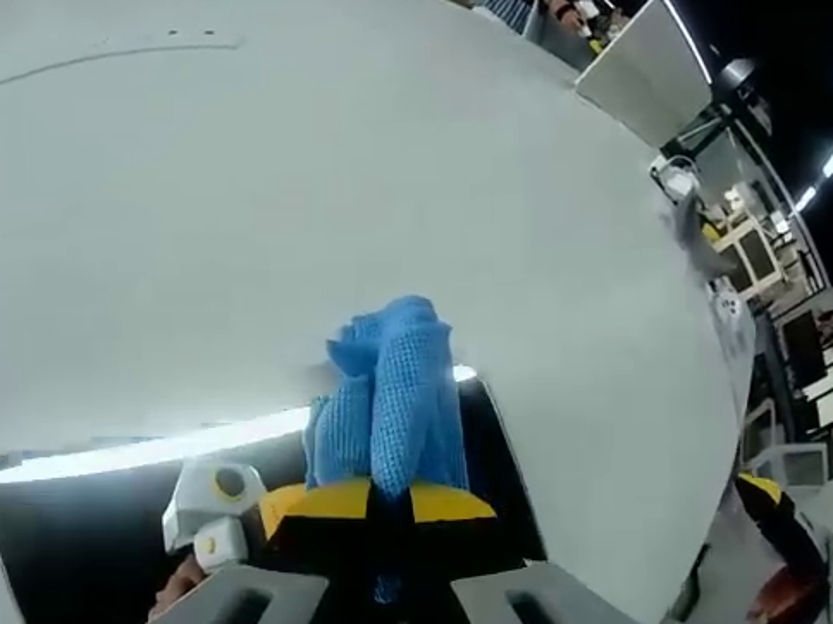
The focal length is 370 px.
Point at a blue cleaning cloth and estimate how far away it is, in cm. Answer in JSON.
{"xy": [388, 425], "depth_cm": 11.8}
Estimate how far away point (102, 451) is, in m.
0.10
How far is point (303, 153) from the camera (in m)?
0.20
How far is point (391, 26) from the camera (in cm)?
38.9
